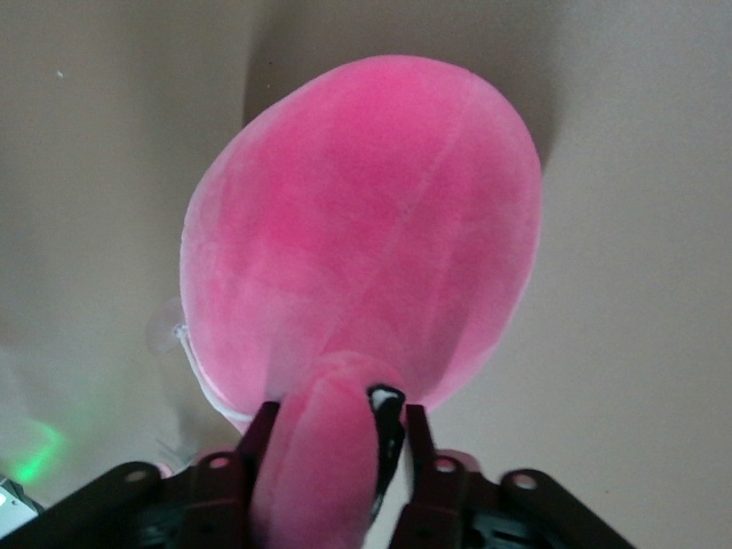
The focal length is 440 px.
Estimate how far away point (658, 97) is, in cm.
18.6
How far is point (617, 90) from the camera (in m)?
0.188
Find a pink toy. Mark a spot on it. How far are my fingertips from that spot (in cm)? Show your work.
Where the fingertips would meet: at (341, 446), depth: about 16.4 cm
Pink toy: at (361, 229), depth: about 14.3 cm
Forward = object depth - fingertip depth = 14.3 - 16.4 = -2.1 cm
Right of the fingertips: about 0.8 cm
Down from the fingertips: about -7.8 cm
Straight-line distance = sqrt(forward^2 + right^2 + down^2) = sqrt((-2.1)^2 + 0.8^2 + (-7.8)^2) = 8.1 cm
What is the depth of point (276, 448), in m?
0.111
